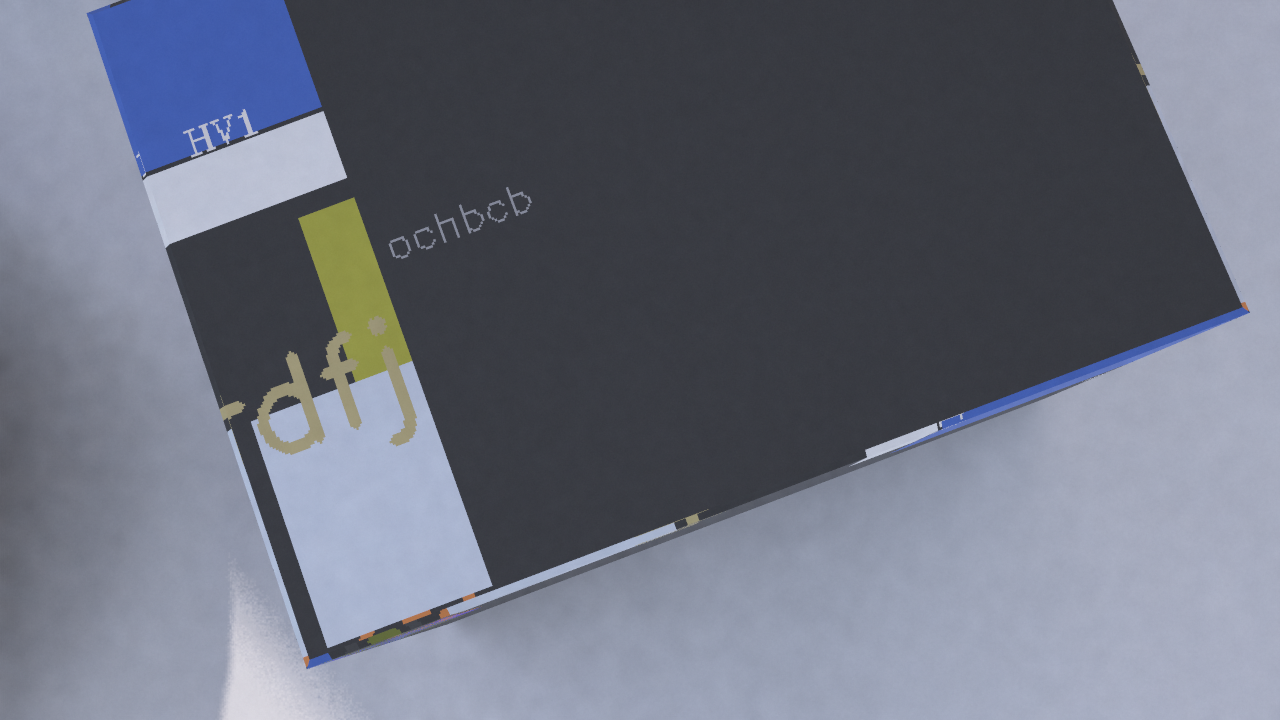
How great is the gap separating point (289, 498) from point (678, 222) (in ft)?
0.17

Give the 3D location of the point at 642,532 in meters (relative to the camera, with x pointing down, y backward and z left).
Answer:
(0.018, -0.154, 0.000)

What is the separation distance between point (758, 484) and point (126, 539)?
0.14 m

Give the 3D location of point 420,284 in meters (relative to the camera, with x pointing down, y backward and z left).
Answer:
(-0.008, -0.158, 0.024)

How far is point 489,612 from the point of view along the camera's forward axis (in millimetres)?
246

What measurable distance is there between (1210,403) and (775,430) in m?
0.12

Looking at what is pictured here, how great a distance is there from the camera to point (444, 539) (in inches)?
6.08

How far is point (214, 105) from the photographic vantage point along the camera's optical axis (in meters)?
0.16

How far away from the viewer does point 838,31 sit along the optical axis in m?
0.16

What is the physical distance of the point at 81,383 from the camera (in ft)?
0.83

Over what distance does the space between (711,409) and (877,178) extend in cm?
3.1

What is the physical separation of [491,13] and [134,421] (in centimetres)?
12.5

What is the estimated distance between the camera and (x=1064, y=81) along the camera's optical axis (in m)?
0.16

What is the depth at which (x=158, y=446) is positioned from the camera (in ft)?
0.82

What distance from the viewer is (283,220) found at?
0.523 feet

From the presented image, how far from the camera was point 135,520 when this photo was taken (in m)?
0.25

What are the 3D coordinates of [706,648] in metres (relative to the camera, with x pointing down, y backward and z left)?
(0.048, -0.244, -0.011)

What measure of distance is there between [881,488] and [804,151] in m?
0.10
